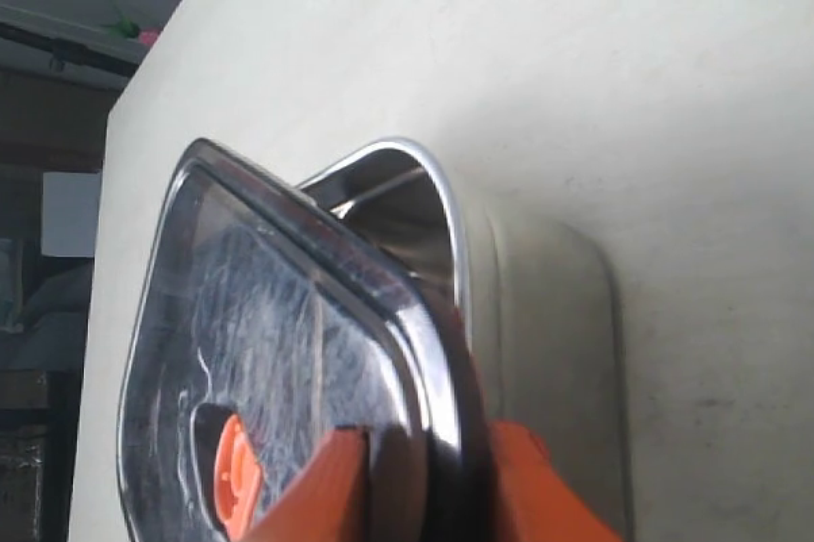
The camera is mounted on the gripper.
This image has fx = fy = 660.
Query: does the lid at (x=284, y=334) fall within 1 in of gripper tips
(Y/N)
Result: N
